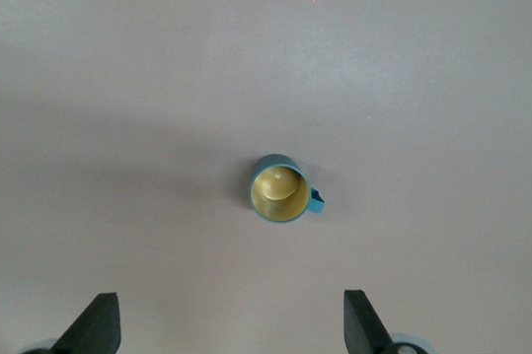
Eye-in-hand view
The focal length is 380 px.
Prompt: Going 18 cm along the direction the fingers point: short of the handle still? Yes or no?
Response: Yes

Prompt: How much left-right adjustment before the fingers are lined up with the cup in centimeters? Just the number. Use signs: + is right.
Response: 5.4

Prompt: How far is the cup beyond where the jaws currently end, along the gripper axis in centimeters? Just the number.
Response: 43.2

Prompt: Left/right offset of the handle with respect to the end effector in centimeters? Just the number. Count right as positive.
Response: 9.6

